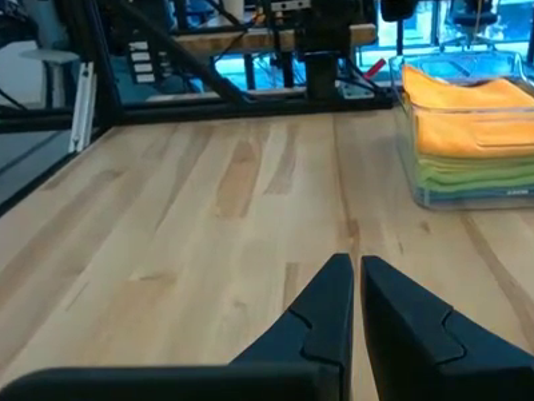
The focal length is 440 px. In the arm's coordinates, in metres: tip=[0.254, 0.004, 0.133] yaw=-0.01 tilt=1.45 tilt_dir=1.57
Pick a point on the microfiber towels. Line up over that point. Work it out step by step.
Microfiber towels: at (487, 126)
Going straight down, the gripper lands: below the image
Gap right in the image ≈ 0.145 m
Gap up in the image ≈ 0.331 m
Image right, in the arm's axes = (cos(yaw), sin(yaw)) = (cos(-0.01), sin(-0.01)) = (1.000, -0.010)
Image up, in the arm's axes = (-sin(yaw), cos(yaw)) = (0.010, 1.000)
Move = gap right · image right + gap up · image up = 0.145 · (1.000, -0.010) + 0.331 · (0.010, 1.000) = (0.148, 0.330) m
New position = tip + move = (0.254, 0.004) + (0.148, 0.330) = (0.402, 0.334) m
Length of the move = √(0.148² + 0.330²) = 0.362 m
Lined up before moving (within 0.02 m)? 0.362 ≥ 0.02, so no
